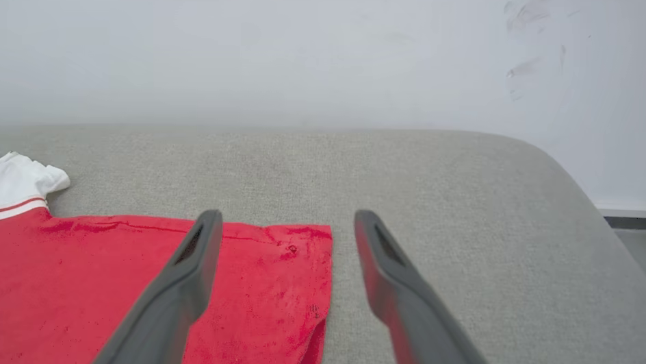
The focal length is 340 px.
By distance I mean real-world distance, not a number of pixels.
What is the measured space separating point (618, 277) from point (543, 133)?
0.398 metres

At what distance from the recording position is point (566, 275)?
0.302 meters

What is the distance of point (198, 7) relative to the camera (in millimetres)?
511

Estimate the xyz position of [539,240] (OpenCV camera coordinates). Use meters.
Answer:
(0.200, 0.055, 0.330)

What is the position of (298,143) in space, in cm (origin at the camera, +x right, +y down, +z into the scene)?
(-3.2, -4.9, 43.0)

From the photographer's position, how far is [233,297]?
0.253m

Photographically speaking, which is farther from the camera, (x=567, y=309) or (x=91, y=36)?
(x=91, y=36)

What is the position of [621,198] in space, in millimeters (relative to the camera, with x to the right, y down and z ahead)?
(598, 34, 726)

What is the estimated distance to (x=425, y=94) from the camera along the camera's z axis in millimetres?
601

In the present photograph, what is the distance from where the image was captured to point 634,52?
1.787 ft

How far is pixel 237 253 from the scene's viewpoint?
11.10 inches

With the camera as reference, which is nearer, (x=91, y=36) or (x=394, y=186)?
(x=394, y=186)

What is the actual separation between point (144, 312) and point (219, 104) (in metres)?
0.599

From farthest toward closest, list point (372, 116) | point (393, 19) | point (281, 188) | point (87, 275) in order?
point (372, 116), point (393, 19), point (281, 188), point (87, 275)

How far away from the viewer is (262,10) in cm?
51.6

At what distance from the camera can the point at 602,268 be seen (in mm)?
314

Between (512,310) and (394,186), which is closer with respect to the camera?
(512,310)

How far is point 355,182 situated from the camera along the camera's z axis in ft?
1.213

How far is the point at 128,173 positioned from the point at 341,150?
253mm

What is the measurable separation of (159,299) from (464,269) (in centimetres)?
27.9

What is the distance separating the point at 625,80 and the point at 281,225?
2.006 feet

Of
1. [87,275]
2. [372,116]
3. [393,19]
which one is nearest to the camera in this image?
[87,275]

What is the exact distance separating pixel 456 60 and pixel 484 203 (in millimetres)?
299
